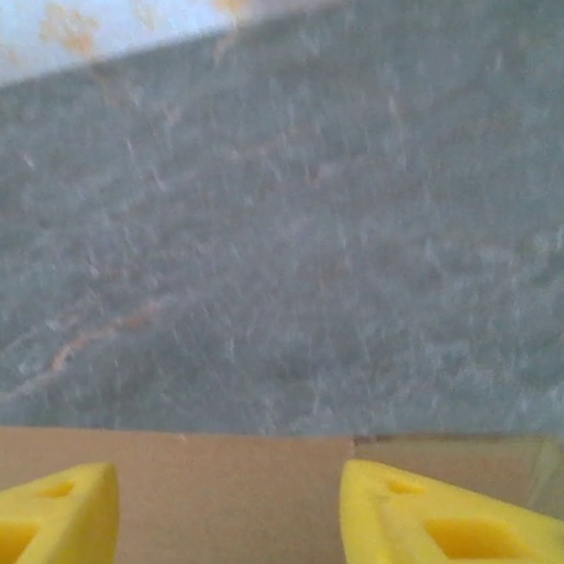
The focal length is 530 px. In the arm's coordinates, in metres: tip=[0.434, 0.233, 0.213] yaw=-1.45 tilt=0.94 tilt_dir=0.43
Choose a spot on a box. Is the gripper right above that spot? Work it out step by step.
Box: pixel (228, 519)
Going straight down, the gripper lands at: (309, 498)
Error right in the image ≈ -0.023 m
Error up in the image ≈ -0.005 m
Image right, in the arm's axes = (cos(yaw), sin(yaw)) = (cos(-1.45), sin(-1.45)) = (0.121, -0.993)
Image up, in the arm's axes = (-sin(yaw), cos(yaw)) = (0.993, 0.121)
Move = error right × image right + error up × image up = -0.023 × (0.121, -0.993) + (-0.005) × (0.993, 0.121) = (-0.008, 0.022) m
Target = tip + move = (0.434, 0.233) + (-0.008, 0.022) = (0.426, 0.255) m
Length of the move = √((-0.008)² + 0.022²) = 0.023 m
Lined up (within 0.02 m)? 0.023 ≥ 0.02, so no
